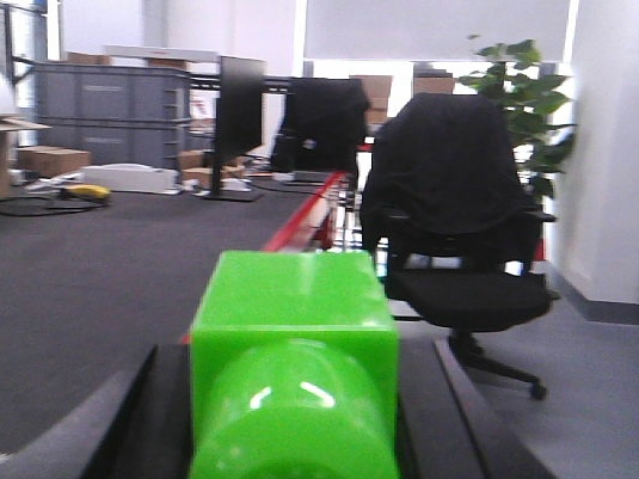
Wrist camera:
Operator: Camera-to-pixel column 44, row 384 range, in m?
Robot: about 0.70 m
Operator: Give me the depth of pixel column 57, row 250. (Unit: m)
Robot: about 1.24 m
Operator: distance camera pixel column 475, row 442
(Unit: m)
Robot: about 0.09 m
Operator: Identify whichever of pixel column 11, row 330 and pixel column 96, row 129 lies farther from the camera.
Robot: pixel column 96, row 129
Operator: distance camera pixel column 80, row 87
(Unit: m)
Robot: about 2.36 m
